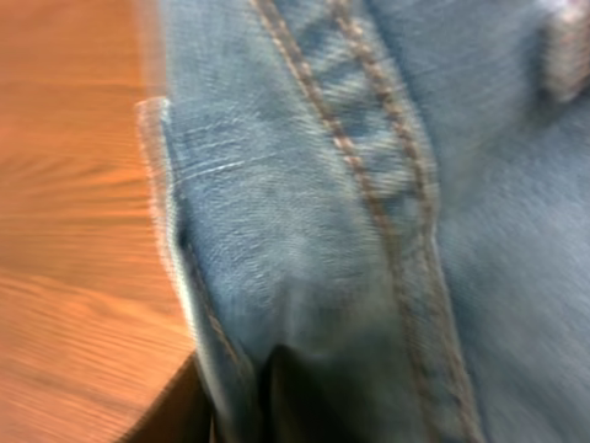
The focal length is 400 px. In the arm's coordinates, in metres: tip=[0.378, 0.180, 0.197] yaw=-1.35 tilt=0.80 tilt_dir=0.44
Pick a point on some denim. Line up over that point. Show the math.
Denim: at (390, 139)
Going straight down, the gripper lands at: (306, 364)
Gap right in the image: about 0.077 m
Gap up in the image: about 0.172 m
Image right, in the arm's axes = (cos(yaw), sin(yaw)) = (cos(-1.35), sin(-1.35)) = (0.219, -0.976)
Image up, in the arm's axes = (-sin(yaw), cos(yaw)) = (0.976, 0.219)
Move = gap right * image right + gap up * image up = 0.077 * (0.219, -0.976) + 0.172 * (0.976, 0.219) = (0.185, -0.037) m
Goal = tip + move = (0.378, 0.180) + (0.185, -0.037) = (0.563, 0.143) m
Length of the move = sqrt(0.185^2 + (-0.037)^2) = 0.189 m
Lined up already (within 0.02 m)? 0.189 >= 0.02, so no
